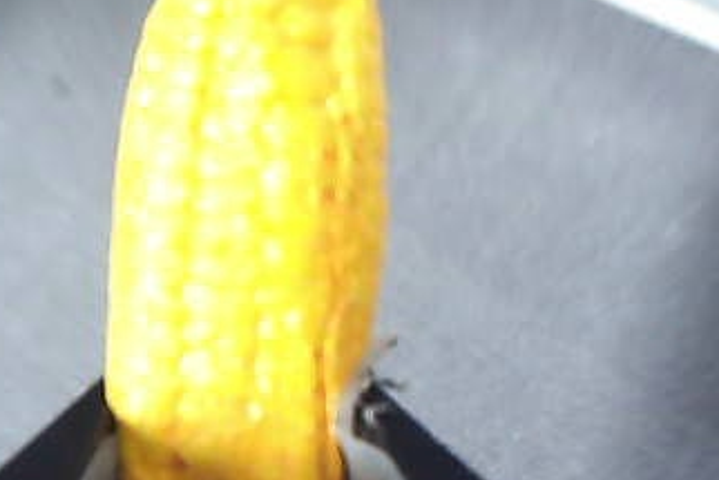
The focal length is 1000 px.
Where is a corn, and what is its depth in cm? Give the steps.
Pixel: (251, 197)
Opposite edges: (111, 316), (370, 330)
Size in the image = sqrt((370 - 111)^2 + (330 - 316)^2) = 259 px
Physical size: about 3.0 cm
Depth = focal length * physical size / size in the image = 1000 * 3.0 / 259 = 11.6 cm
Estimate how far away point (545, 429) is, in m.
0.302
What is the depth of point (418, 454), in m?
0.109
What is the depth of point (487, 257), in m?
0.323
